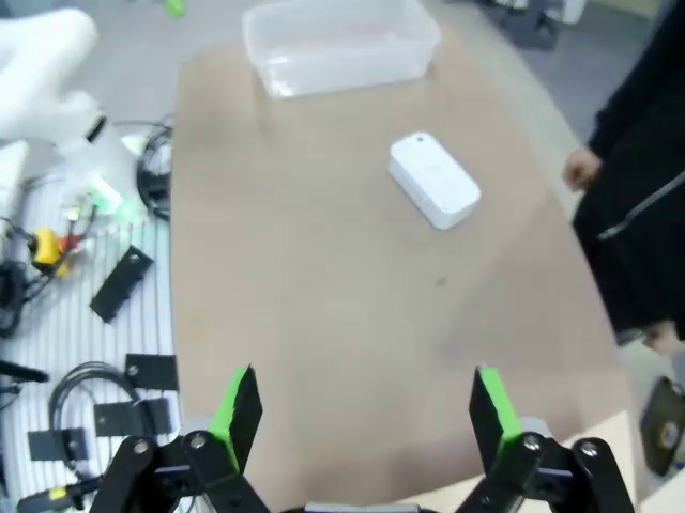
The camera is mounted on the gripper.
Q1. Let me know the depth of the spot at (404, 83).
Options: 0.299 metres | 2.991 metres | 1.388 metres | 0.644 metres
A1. 0.644 metres

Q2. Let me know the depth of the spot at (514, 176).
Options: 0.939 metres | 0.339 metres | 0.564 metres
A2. 0.564 metres

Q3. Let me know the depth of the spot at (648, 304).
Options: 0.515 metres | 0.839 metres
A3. 0.515 metres

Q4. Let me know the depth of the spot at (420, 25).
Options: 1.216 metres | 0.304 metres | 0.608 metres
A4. 0.608 metres

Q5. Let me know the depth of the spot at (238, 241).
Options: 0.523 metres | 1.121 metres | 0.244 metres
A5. 0.523 metres

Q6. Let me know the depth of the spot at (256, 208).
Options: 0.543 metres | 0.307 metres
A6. 0.543 metres

